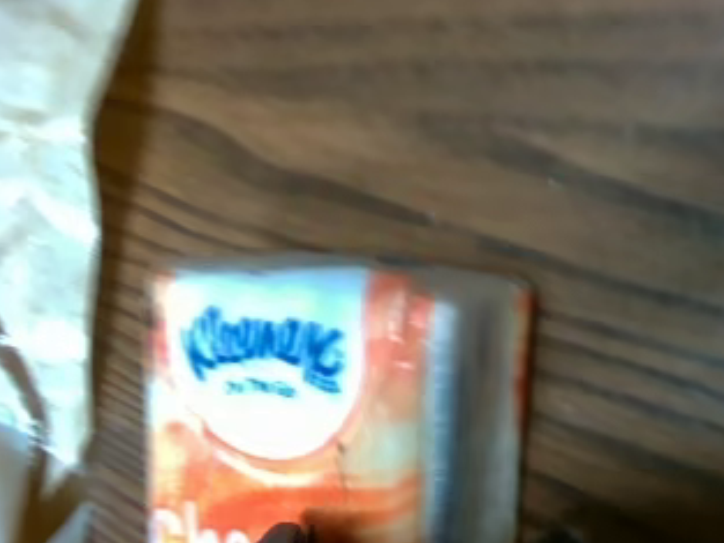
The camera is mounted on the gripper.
Of the pair the surface at [695, 417] and the surface at [410, 146], the one farther out is the surface at [410, 146].
The camera sees the surface at [646, 435] at a depth of 94 millimeters.
Measured point to point, the surface at [695, 417] and the surface at [225, 447] are 63 millimeters apart.
